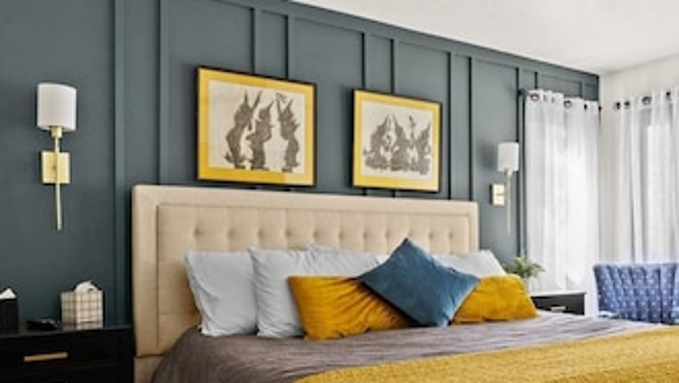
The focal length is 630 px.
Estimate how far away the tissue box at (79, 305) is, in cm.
291.0
